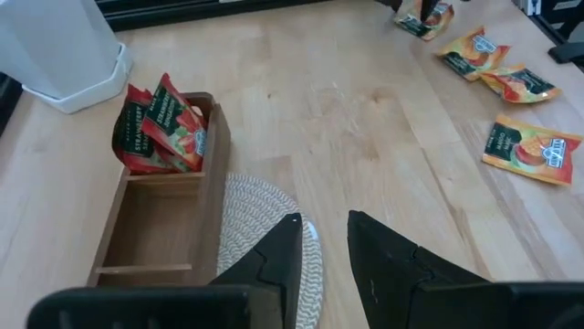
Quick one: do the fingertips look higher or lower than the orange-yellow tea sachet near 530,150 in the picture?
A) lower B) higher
A
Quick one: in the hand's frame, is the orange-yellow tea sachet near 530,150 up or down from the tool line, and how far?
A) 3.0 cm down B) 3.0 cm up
A
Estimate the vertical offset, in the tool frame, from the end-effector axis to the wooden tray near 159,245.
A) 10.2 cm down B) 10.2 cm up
A
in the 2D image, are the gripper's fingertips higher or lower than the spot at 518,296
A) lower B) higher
B
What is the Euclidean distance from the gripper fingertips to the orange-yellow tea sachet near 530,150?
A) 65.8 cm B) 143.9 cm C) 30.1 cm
C
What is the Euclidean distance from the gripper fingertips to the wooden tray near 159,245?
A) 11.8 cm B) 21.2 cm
B
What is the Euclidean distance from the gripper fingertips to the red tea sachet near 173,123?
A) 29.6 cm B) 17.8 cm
B
